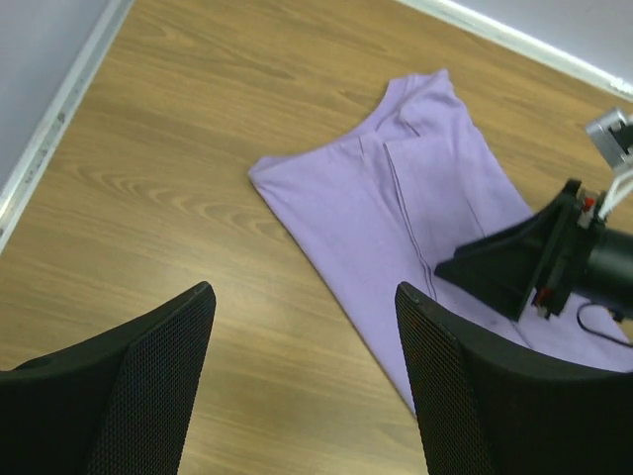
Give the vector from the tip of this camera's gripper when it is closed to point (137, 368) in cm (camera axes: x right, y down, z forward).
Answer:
(-3.5, 1.0, -6.1)

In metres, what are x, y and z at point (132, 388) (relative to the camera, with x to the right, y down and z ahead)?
(-0.042, 0.033, 0.086)

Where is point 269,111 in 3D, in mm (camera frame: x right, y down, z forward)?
(-50, -133, 392)

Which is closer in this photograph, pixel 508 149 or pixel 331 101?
pixel 331 101

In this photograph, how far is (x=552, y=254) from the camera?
27.3 centimetres

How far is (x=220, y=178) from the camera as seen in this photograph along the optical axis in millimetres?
369

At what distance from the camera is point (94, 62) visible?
1.221 feet

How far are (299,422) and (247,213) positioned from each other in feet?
0.635

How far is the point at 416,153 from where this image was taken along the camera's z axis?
16.00 inches

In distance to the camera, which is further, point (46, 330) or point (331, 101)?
point (331, 101)

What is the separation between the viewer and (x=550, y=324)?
1.304ft

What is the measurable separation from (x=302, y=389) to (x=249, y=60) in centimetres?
32.9

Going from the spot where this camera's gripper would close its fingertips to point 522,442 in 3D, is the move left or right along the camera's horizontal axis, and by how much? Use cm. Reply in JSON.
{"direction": "right", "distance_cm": 3.8}

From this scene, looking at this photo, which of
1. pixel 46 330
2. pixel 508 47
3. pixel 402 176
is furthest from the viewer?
pixel 508 47

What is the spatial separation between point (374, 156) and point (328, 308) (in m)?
0.161

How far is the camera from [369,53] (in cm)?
42.9

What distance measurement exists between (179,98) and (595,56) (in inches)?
19.87

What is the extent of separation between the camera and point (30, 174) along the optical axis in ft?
1.119

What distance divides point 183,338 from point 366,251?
27.5 cm

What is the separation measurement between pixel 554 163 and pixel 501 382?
1.531 ft

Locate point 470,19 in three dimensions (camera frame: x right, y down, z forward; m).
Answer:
(0.184, -0.272, 0.467)

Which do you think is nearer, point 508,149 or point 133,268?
point 133,268

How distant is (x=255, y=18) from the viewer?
412 millimetres

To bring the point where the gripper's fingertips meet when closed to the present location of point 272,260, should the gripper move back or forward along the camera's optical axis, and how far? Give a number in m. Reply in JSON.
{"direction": "forward", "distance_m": 0.213}

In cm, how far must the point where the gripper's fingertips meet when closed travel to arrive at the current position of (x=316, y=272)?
21.9

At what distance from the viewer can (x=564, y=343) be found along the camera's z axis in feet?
1.298

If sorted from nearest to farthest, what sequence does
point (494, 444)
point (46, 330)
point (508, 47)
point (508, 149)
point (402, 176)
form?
point (494, 444) < point (46, 330) < point (402, 176) < point (508, 149) < point (508, 47)
